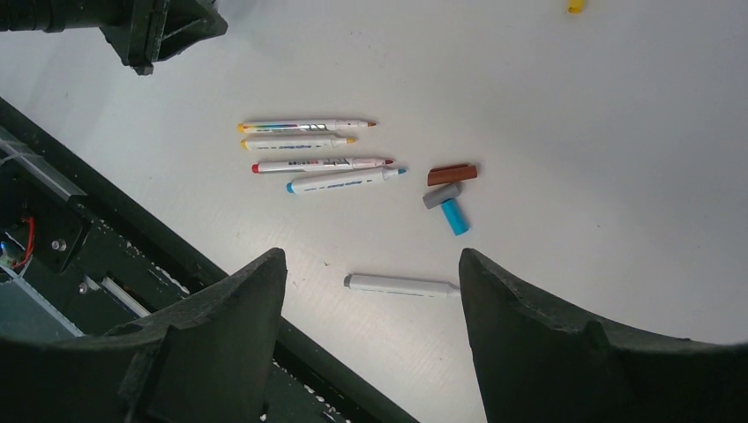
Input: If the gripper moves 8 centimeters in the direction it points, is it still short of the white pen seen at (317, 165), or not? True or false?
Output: True.
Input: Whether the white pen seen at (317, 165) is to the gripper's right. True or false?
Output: False.
